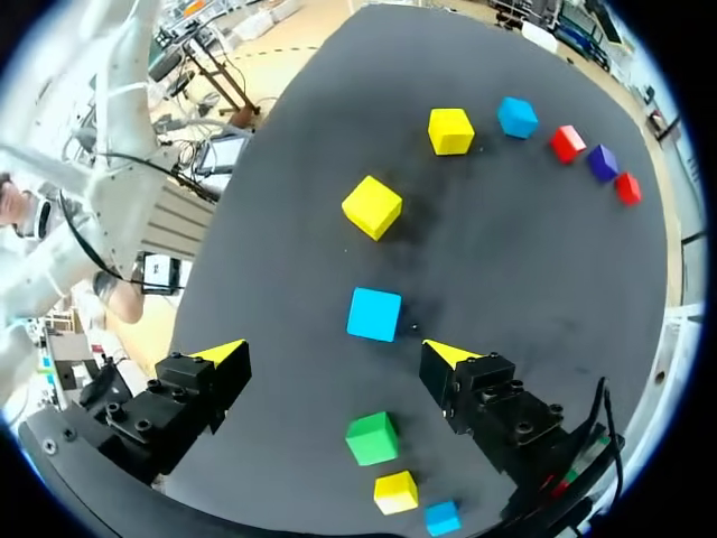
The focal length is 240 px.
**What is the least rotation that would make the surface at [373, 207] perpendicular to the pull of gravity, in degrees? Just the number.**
1

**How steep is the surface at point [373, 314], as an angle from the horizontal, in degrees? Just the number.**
1

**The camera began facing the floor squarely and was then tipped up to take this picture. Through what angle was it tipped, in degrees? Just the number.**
11

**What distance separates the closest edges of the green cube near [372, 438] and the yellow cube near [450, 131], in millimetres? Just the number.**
210

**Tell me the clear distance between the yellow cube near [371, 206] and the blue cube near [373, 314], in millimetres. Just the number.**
33

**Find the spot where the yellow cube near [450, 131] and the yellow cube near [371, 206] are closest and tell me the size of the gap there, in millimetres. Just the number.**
65

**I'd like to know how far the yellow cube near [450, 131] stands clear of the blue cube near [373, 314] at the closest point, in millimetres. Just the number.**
125

